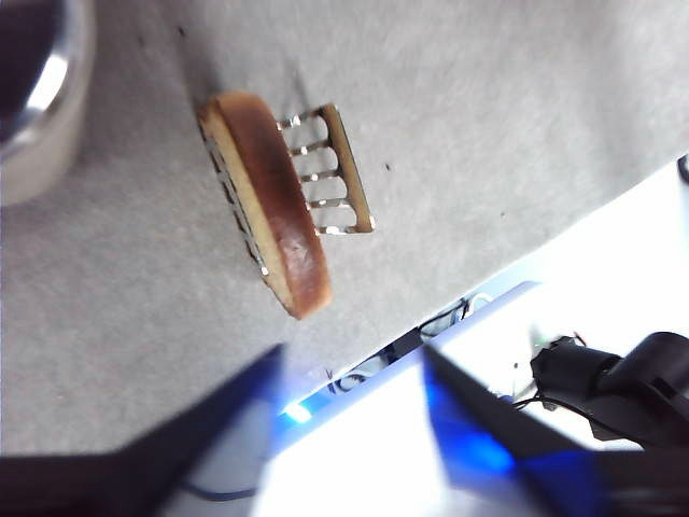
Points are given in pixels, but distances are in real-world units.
The point at (297, 355) and the point at (14, 319) are 17.0 cm apart.
From the camera's viewpoint, the farther of the point at (14, 319) and the point at (671, 275) is the point at (671, 275).
The vector from the point at (566, 368) to the point at (201, 246) has a length of 32.2 cm.
The point at (207, 193) lies at a distance from the point at (671, 275) of about 53.1 cm.
The depth of the point at (201, 246) is 31.2 cm.
Out of the point at (207, 193) and the point at (432, 80), closest to the camera is the point at (207, 193).
